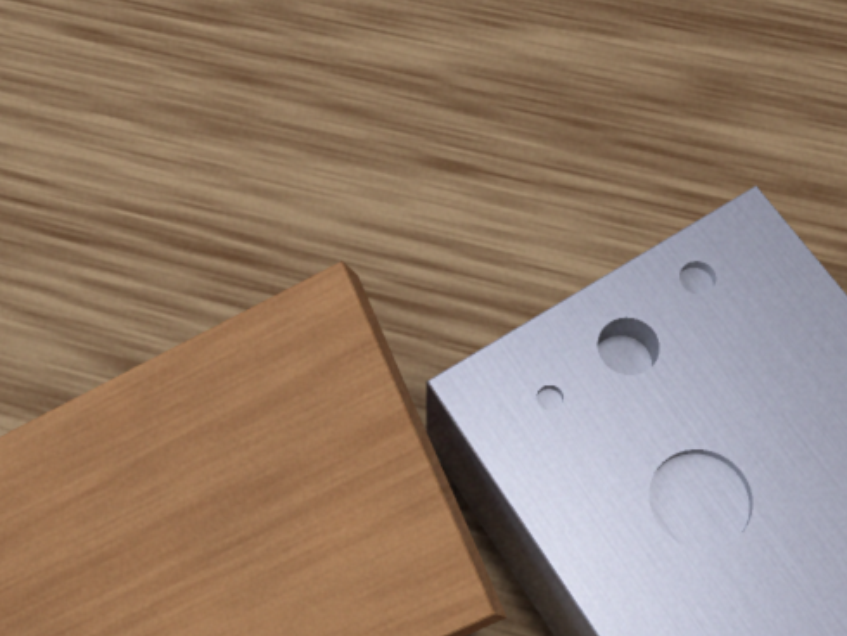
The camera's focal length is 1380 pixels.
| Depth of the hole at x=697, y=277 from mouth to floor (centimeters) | 0.5cm |
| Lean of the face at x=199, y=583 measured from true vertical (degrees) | 74 deg |
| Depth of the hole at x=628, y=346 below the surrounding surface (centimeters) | 1.5cm |
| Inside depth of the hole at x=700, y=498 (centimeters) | 0.4cm |
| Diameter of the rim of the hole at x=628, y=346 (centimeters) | 1.8cm |
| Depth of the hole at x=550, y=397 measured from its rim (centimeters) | 0.4cm |
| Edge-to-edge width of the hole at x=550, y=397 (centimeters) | 0.8cm |
